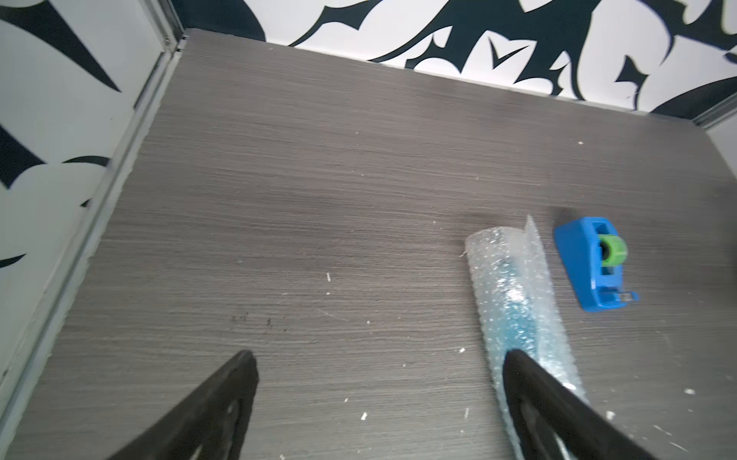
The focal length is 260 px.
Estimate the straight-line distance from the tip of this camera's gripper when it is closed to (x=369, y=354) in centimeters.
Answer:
20.4

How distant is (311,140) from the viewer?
38.5 centimetres

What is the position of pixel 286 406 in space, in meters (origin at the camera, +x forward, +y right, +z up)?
(0.249, -0.086, -0.168)

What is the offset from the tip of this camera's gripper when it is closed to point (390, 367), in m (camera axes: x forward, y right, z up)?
(0.183, 0.016, -0.098)

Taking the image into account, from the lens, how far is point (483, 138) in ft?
1.502

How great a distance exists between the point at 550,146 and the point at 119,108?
2.284 feet

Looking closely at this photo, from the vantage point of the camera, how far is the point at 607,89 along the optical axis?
571 mm

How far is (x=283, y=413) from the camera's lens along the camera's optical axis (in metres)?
0.246

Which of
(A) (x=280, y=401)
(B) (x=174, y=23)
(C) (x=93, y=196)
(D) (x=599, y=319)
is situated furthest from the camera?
(B) (x=174, y=23)

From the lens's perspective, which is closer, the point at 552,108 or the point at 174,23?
the point at 174,23

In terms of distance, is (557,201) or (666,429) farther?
(557,201)

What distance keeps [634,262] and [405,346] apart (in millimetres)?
399

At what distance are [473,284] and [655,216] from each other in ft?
1.370

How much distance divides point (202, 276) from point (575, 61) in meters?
0.732

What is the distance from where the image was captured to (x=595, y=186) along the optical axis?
461 mm

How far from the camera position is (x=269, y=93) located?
16.15 inches

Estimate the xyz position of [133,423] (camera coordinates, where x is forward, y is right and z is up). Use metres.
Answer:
(0.225, -0.213, -0.166)

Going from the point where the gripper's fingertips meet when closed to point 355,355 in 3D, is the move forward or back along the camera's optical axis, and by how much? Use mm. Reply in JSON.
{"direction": "forward", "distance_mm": 182}

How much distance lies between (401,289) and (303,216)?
152 mm

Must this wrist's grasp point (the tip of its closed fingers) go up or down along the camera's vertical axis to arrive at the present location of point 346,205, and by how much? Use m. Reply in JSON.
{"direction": "up", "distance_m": 0.071}

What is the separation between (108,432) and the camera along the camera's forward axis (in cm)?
22.0

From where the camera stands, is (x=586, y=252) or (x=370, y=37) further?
(x=370, y=37)

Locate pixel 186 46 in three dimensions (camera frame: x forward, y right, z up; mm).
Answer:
(421, -310, 269)

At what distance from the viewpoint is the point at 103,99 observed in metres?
0.338

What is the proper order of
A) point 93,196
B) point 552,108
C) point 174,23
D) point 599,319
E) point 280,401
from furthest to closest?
point 552,108 > point 174,23 > point 599,319 > point 93,196 > point 280,401

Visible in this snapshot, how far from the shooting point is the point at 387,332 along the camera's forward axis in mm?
292

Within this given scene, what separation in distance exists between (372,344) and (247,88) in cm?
39.9
